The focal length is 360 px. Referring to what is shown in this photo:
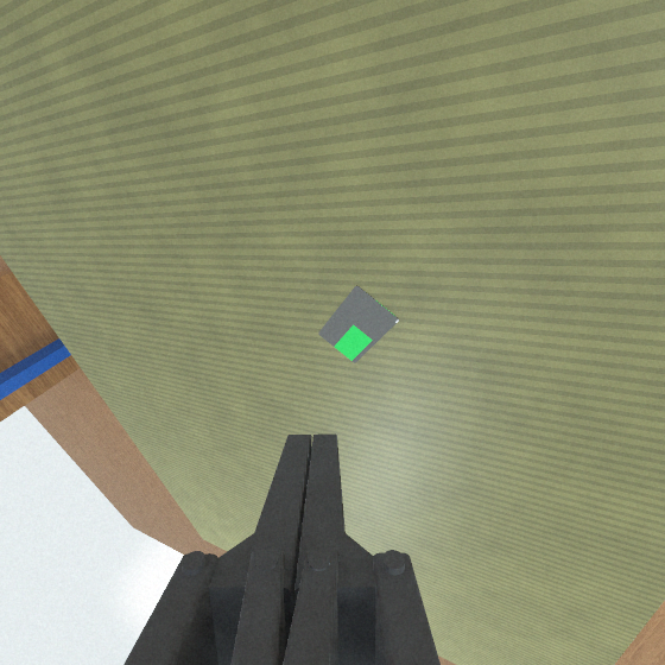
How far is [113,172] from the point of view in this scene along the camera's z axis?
1.312 ft

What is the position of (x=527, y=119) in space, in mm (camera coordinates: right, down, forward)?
(121, -132, 221)

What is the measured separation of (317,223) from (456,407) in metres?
0.236

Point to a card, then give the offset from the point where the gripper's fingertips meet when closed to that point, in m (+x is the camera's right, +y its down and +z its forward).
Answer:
(358, 324), offset (0.033, -0.055, 0.242)

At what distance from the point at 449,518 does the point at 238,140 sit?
1.728 ft

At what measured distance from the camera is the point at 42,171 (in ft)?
1.484

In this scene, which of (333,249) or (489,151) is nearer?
(489,151)

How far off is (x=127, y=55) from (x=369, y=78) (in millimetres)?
225

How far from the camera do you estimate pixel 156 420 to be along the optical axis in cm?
76.0

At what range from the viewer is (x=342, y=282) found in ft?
1.149

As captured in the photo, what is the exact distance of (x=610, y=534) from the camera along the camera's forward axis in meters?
0.387

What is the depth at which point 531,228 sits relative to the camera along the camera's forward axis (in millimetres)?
254

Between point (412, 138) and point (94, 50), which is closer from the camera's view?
point (412, 138)

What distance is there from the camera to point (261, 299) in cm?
41.3

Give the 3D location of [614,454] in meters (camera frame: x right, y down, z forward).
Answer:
(0.259, 0.112, 0.329)

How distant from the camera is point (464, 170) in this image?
0.251 meters

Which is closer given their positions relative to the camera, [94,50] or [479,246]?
[479,246]

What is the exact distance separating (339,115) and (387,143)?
0.042 metres
